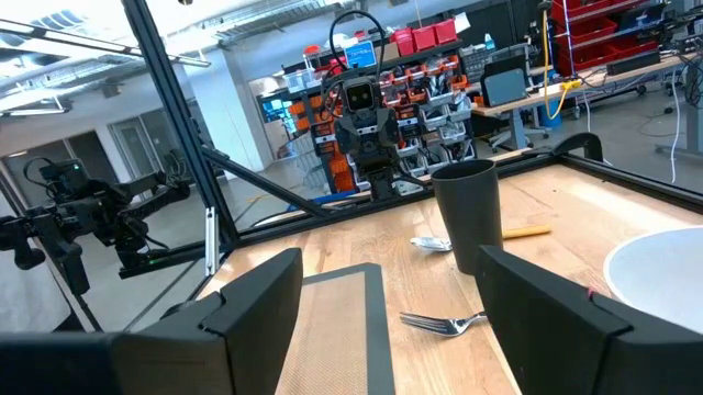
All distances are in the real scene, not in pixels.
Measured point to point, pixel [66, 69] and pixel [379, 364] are 5701 millimeters apart.
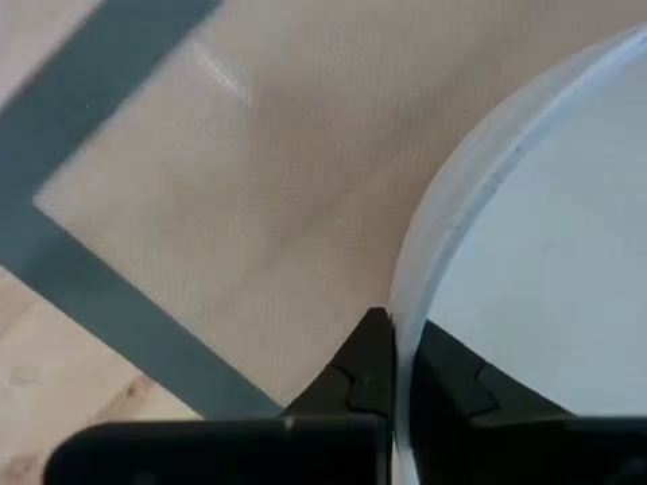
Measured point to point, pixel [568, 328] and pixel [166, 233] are 141 millimeters apart.
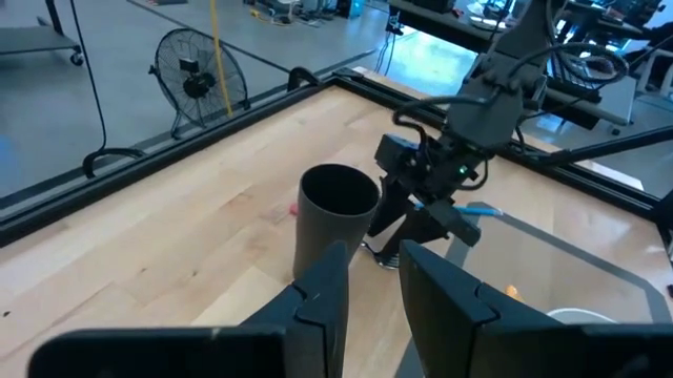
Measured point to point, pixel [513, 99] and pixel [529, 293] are 269 millimeters apart.
